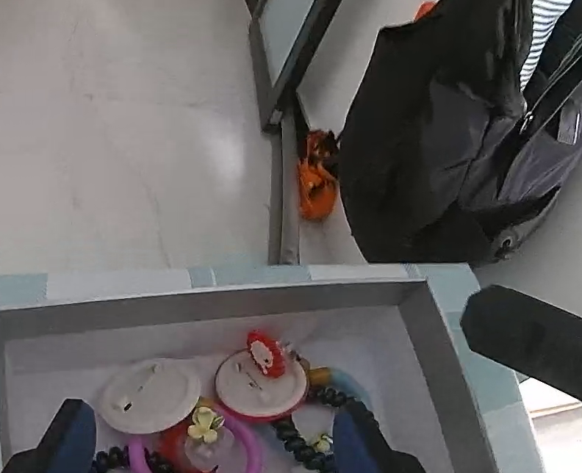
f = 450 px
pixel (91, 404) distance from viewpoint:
164 millimetres
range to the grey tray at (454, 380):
184 millimetres
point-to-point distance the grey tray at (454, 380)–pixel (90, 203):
713 millimetres
